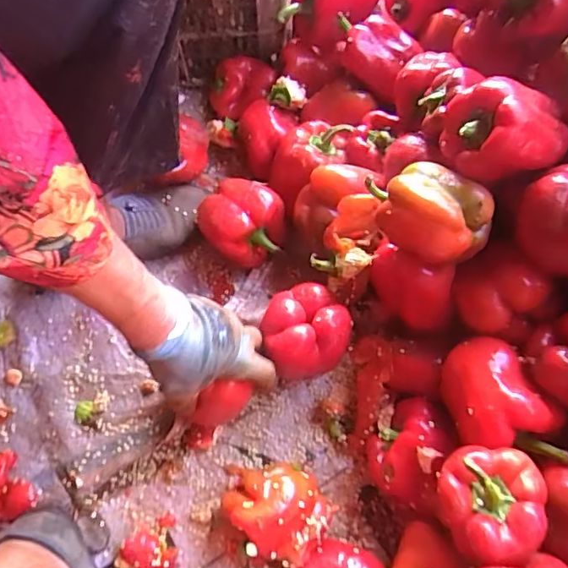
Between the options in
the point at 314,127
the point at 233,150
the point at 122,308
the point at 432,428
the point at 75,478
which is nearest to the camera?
the point at 122,308

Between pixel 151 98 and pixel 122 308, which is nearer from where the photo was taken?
pixel 122 308

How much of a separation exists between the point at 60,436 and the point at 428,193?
46.7 cm

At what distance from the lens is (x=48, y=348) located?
638 mm

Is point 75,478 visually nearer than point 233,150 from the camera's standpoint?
Yes

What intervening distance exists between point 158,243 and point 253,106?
0.720ft

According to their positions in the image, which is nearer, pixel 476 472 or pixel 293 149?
pixel 476 472

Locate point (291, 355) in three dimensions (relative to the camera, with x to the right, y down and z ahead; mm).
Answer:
(7, 74, 551)

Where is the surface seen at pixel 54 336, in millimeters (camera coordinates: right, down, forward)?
(-275, 63, 643)

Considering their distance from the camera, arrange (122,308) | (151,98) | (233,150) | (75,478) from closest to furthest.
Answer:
(122,308), (151,98), (75,478), (233,150)

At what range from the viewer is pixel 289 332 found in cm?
53.4

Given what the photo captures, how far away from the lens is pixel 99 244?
0.368 meters

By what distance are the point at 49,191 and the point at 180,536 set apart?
1.316 ft

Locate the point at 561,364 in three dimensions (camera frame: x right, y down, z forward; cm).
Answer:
(23.8, 6.9, 45.3)

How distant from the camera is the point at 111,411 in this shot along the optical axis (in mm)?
610

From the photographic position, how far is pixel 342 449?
0.597 meters

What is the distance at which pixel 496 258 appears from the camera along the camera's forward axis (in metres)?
0.525

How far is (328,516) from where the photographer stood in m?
0.519

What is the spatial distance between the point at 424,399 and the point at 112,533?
1.159 ft

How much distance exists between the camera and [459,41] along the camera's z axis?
0.581 meters

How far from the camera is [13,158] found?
27.9 cm

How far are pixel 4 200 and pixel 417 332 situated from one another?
0.431 meters

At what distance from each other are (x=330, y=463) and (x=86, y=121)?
42.4cm
